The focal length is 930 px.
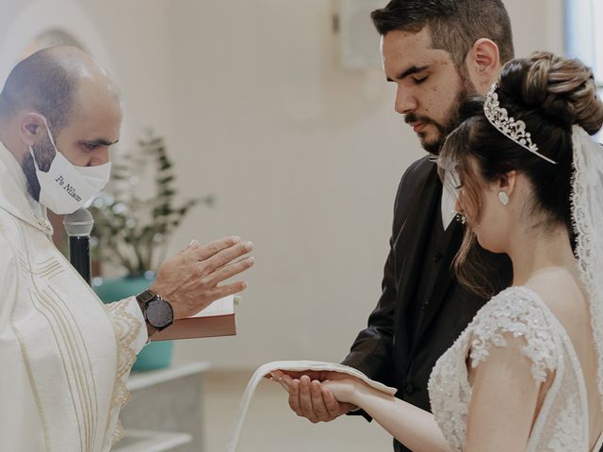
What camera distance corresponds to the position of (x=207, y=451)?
19.9 ft

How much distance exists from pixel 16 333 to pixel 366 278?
19.1 feet

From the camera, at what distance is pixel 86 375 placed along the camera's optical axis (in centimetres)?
222

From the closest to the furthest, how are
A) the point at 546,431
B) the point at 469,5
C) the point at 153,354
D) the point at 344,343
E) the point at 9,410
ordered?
the point at 546,431 < the point at 9,410 < the point at 469,5 < the point at 153,354 < the point at 344,343

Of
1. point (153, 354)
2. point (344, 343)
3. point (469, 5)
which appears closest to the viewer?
point (469, 5)

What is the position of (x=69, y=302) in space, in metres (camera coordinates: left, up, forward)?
(0.56, -0.18, 2.25)

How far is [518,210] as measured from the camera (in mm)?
1885

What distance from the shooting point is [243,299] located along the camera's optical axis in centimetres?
816

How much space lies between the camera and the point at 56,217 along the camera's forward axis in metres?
6.60

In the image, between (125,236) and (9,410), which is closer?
(9,410)

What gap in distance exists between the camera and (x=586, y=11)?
7031 mm

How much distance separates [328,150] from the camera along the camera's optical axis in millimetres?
7902

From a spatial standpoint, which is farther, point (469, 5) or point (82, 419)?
point (469, 5)

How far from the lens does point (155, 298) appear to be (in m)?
2.44

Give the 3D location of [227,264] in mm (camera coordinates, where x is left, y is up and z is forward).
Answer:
(202, -104, 2551)

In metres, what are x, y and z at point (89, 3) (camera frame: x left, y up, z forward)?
(1.63, 1.71, 7.18)

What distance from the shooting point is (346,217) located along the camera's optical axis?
25.8 feet

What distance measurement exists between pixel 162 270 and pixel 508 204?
1024 millimetres

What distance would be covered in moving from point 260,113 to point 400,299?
5.74m

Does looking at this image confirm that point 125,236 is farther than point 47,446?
Yes

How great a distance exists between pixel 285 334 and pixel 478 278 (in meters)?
5.78

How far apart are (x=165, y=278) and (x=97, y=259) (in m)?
4.03

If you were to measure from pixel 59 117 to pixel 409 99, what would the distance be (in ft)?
3.10
